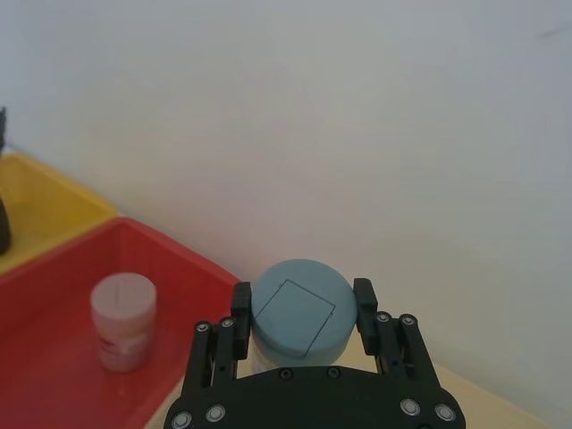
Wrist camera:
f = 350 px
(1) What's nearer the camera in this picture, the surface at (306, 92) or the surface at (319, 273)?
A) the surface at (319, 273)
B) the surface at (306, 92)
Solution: A
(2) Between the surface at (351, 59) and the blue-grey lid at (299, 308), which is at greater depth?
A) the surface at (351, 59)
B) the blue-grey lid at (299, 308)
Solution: A
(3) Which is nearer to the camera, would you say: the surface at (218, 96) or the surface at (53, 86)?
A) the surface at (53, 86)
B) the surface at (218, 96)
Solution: B
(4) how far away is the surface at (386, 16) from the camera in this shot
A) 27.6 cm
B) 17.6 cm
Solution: A
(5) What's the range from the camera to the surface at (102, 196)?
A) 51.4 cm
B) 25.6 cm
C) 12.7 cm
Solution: A
